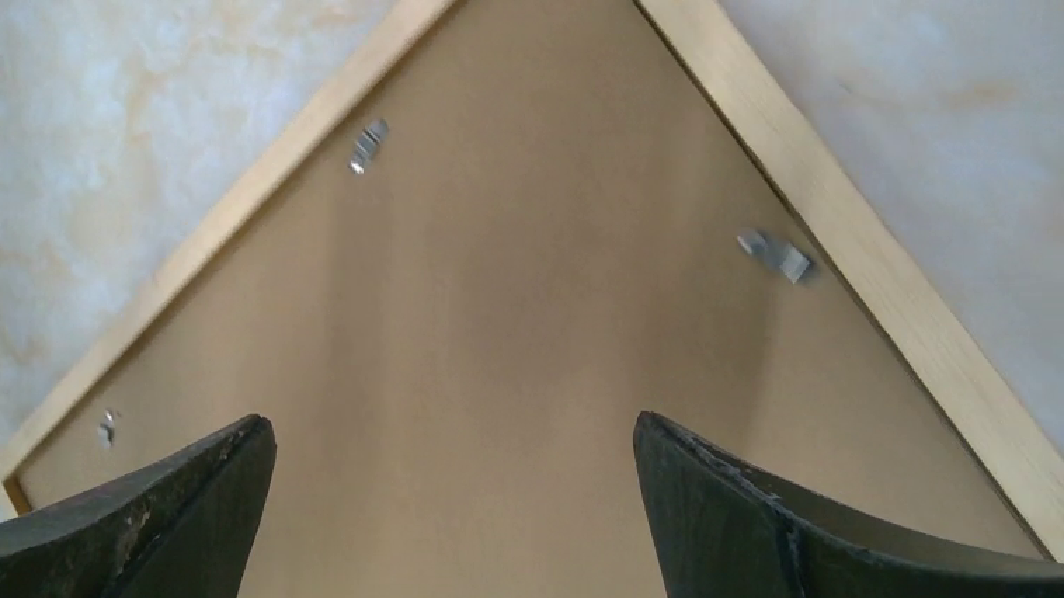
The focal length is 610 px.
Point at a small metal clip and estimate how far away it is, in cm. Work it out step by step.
Location: (375, 132)
Endpoints: (352, 171), (381, 120)
Span in pixels = √((381 − 352)² + (171 − 120)²) = 59 px
True span ≈ 2.3 cm
Distance = focal length × true span ÷ span in pixels = 610 × 2.3 ÷ 59 = 23.8 cm
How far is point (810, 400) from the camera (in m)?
0.184
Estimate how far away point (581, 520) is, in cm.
22.1
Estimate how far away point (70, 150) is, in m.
0.310
